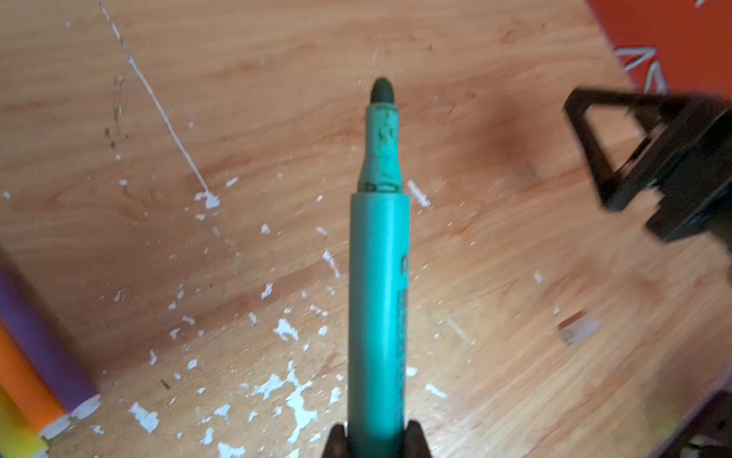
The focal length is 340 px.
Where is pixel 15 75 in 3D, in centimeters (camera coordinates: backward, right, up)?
(-24.6, -24.5, 9.9)

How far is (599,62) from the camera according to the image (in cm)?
45.6

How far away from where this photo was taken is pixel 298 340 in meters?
0.247

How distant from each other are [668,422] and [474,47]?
1.357ft

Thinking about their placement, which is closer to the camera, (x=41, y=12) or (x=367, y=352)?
(x=367, y=352)

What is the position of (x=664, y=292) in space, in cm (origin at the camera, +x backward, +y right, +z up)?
(-37.1, 33.0, -6.6)

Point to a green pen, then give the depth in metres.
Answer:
(377,297), 0.079 metres

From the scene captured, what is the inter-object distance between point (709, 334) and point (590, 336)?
0.175 metres

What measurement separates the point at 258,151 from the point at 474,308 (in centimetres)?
22.2

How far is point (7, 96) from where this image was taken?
240 millimetres

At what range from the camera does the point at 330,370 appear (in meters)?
0.248

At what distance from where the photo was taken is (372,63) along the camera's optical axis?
1.127ft

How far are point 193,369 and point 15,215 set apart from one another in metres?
0.146

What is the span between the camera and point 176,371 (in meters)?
0.220

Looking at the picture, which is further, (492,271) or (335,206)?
(492,271)

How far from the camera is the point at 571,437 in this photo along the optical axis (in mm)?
288

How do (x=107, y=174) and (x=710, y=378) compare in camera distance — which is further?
(x=710, y=378)

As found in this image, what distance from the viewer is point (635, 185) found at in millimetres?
190
